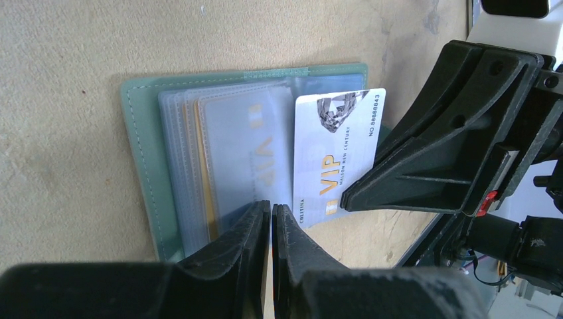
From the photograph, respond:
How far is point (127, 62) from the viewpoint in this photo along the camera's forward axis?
0.113 meters

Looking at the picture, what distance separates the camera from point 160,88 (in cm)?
12.0

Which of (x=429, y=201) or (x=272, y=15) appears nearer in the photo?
(x=272, y=15)

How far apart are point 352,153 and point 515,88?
0.303ft

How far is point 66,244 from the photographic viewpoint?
0.113m

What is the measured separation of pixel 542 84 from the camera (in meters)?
0.151

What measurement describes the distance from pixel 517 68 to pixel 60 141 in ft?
0.686

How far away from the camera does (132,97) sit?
115mm

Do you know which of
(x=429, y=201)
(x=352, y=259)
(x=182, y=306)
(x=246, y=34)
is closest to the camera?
(x=182, y=306)

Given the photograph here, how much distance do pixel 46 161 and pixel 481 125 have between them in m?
0.212

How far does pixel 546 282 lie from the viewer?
35.7cm

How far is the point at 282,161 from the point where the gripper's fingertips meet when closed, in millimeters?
26

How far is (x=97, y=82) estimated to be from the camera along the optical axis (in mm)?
108

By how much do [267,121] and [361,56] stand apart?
0.346 ft

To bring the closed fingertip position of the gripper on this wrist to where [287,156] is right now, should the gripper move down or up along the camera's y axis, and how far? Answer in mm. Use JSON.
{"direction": "up", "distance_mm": 27}

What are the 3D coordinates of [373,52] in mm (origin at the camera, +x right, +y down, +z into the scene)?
(66, -81, 215)

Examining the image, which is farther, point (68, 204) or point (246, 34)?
point (246, 34)

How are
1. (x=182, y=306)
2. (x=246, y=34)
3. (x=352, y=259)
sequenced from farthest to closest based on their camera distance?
(x=352, y=259) > (x=246, y=34) > (x=182, y=306)

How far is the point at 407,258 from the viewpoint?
35.4 cm

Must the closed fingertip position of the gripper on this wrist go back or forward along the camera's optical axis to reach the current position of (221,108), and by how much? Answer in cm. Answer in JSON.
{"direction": "back", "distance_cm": 2.4}

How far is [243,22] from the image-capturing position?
0.464 feet

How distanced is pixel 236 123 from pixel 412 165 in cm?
11.2

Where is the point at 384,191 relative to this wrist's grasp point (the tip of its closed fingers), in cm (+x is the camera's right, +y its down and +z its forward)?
(7.0, -0.5, 3.3)

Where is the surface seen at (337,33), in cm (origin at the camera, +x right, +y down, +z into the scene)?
(3.4, -8.3, 18.5)

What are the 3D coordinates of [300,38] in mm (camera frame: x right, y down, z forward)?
(9, -71, 166)

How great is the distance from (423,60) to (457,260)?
1.066ft

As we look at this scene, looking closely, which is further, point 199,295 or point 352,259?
point 352,259
